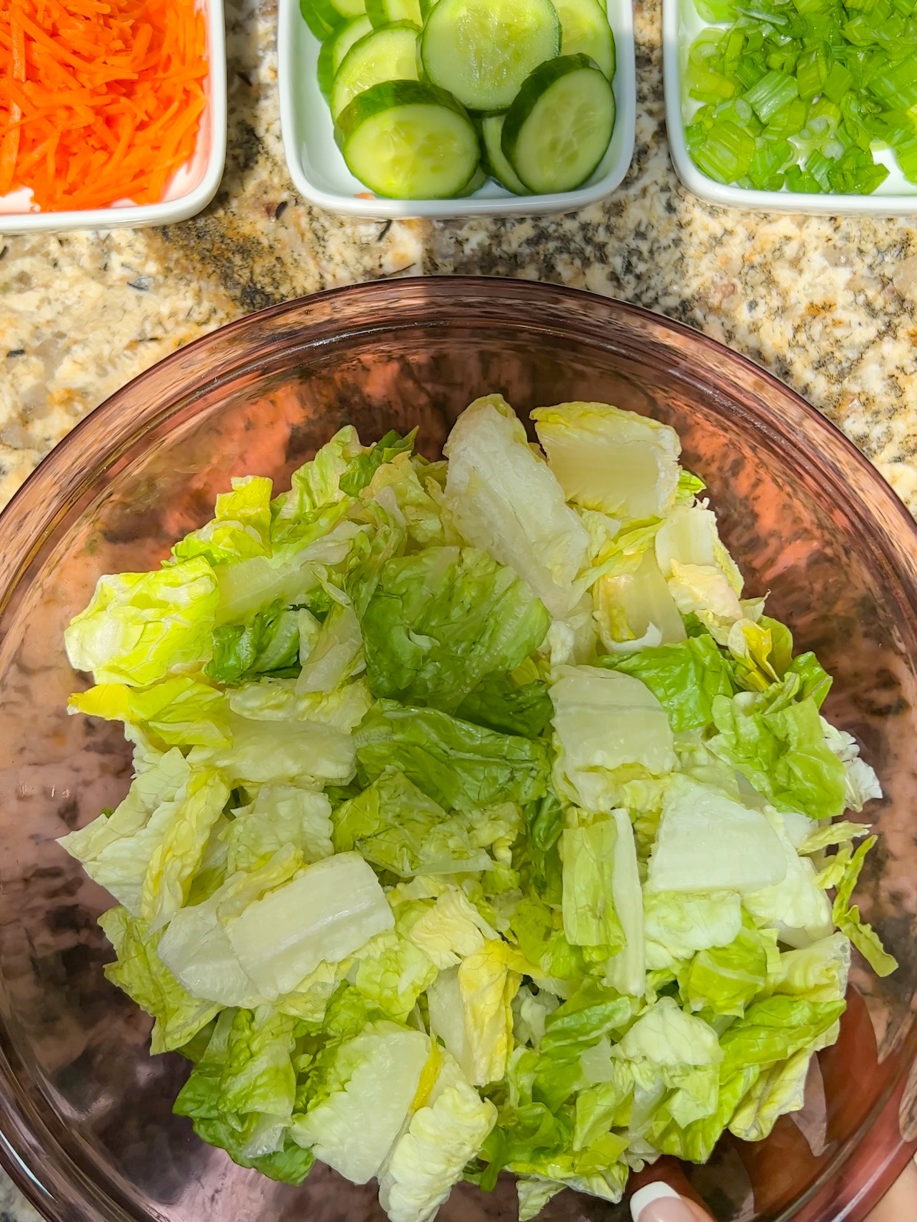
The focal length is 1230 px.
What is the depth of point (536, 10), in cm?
37.4
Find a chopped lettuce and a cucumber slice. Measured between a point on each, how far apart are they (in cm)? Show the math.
Chopped lettuce: pixel (513, 502), depth ~ 32.5 cm
Cucumber slice: pixel (408, 140), depth ~ 36.6 cm
Difference in the image plane ~ 11.5 cm
Depth difference = 36.6 - 32.5 = 4.1 cm
Straight-line distance = sqrt(difference in the image plane**2 + depth difference**2) = sqrt(11.5**2 + 4.1**2) = 12.2 cm
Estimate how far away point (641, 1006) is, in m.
0.317
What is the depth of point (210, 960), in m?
0.308
